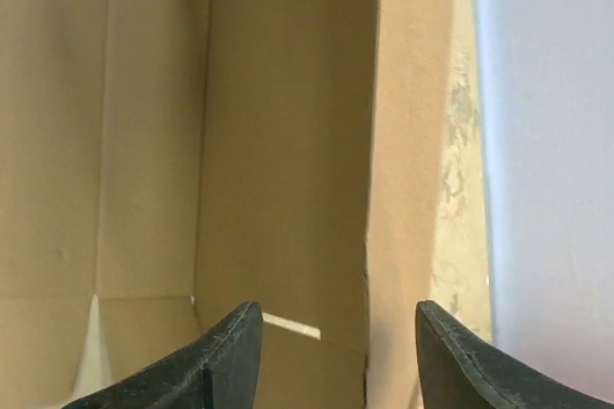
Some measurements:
<question>How much approach distance remains between the fingertips and the cardboard at (130, 145)?</question>
<answer>~15.2 cm</answer>
<question>Align with the cardboard at (130, 145): left or right?</question>
<answer>left</answer>
